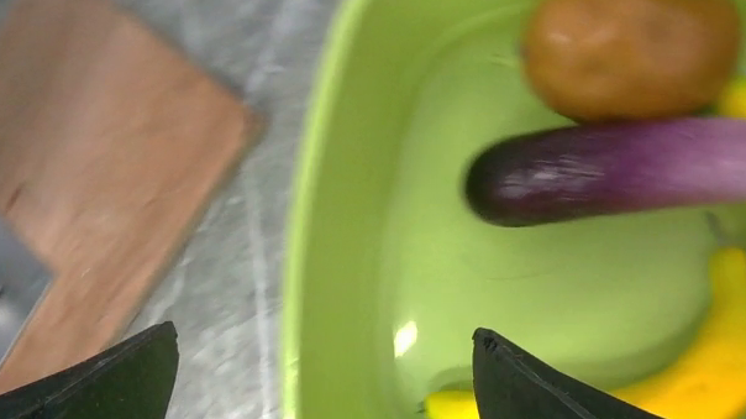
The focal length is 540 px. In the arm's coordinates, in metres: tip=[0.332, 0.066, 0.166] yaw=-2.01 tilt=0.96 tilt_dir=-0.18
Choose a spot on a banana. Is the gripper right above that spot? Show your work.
Banana: pixel (708, 387)
Going straight down, the gripper lands at: (429, 316)
Offset right in the picture ~ 0.123 m
Offset up in the picture ~ -0.026 m
Picture right, in the arm's axes = (cos(yaw), sin(yaw)) = (cos(-2.01), sin(-2.01)) = (-0.425, -0.905)
Picture up, in the arm's axes = (-sin(yaw), cos(yaw)) = (0.905, -0.425)
Move = offset right * picture right + offset up * picture up = 0.123 * (-0.425, -0.905) + (-0.026) * (0.905, -0.425) = (-0.076, -0.100) m
New position = tip + move = (0.332, 0.066) + (-0.076, -0.100) = (0.256, -0.034) m
Distance to move = sqrt((-0.076)**2 + (-0.100)**2) = 0.126 m
Lined up (within 0.02 m)? 0.126 >= 0.02, so no
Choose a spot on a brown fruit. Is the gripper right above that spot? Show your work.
Brown fruit: pixel (631, 37)
Going straight down, the gripper lands at: (429, 316)
Offset right in the picture ~ 0.094 m
Offset up in the picture ~ 0.115 m
Picture right, in the arm's axes = (cos(yaw), sin(yaw)) = (cos(-2.01), sin(-2.01)) = (-0.425, -0.905)
Picture up, in the arm's axes = (-sin(yaw), cos(yaw)) = (0.905, -0.425)
Move = offset right * picture right + offset up * picture up = 0.094 * (-0.425, -0.905) + 0.115 * (0.905, -0.425) = (0.064, -0.134) m
New position = tip + move = (0.332, 0.066) + (0.064, -0.134) = (0.396, -0.068) m
Distance to move = sqrt(0.064**2 + (-0.134)**2) = 0.148 m
Lined up (within 0.02 m)? 0.148 >= 0.02, so no
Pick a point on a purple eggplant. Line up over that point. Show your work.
Purple eggplant: pixel (610, 168)
Going straight down, the gripper lands at: (429, 316)
Offset right in the picture ~ 0.086 m
Offset up in the picture ~ 0.065 m
Picture right, in the arm's axes = (cos(yaw), sin(yaw)) = (cos(-2.01), sin(-2.01)) = (-0.425, -0.905)
Picture up, in the arm's axes = (-sin(yaw), cos(yaw)) = (0.905, -0.425)
Move = offset right * picture right + offset up * picture up = 0.086 * (-0.425, -0.905) + 0.065 * (0.905, -0.425) = (0.022, -0.105) m
New position = tip + move = (0.332, 0.066) + (0.022, -0.105) = (0.354, -0.039) m
Distance to move = sqrt(0.022**2 + (-0.105)**2) = 0.107 m
Lined up before the move (within 0.02 m)? 0.107 >= 0.02, so no
